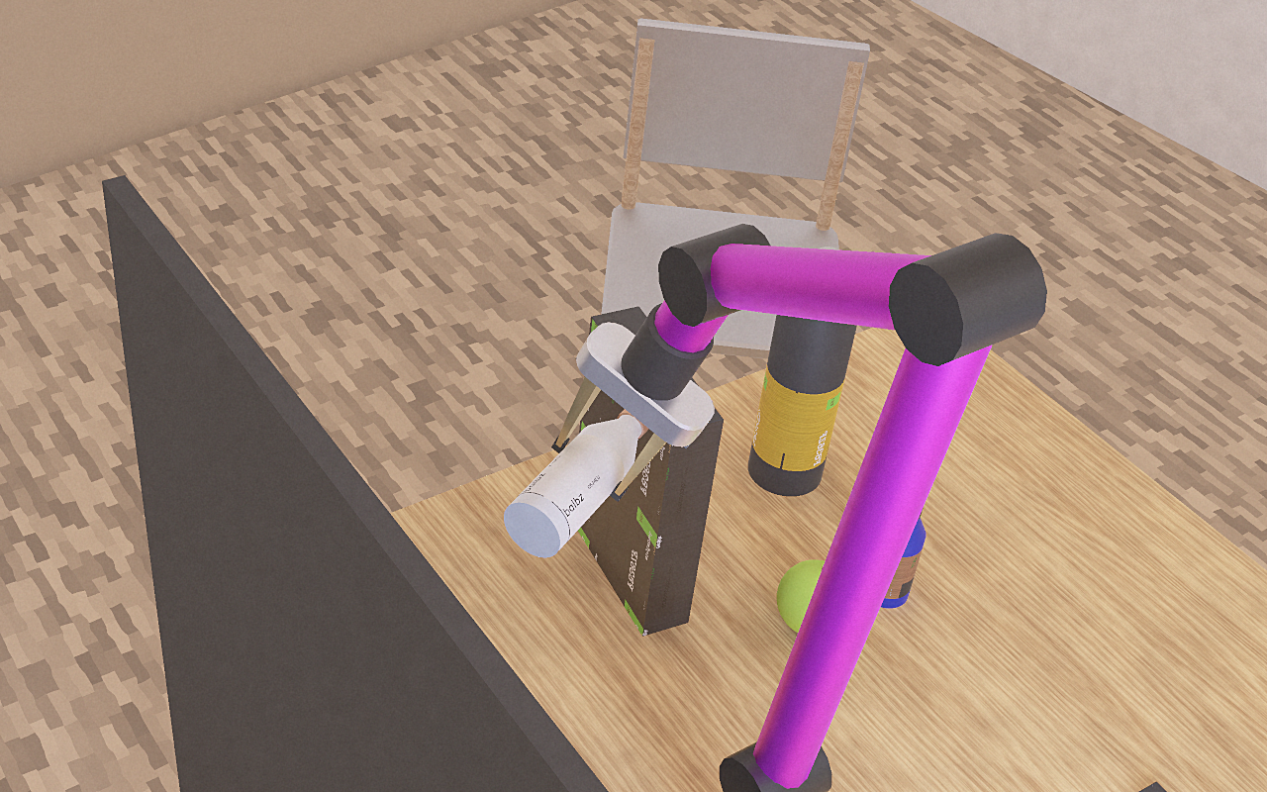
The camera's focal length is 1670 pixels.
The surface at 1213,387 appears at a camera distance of 12.2 ft.
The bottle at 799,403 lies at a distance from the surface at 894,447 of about 2.4 ft.
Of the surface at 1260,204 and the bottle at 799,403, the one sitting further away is the surface at 1260,204.
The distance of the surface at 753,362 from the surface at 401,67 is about 4.7 ft.
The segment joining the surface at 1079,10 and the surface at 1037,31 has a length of 0.5 ft.
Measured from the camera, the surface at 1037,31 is 15.6 ft away.
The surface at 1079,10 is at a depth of 15.2 ft.
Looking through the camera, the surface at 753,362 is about 11.9 ft away.
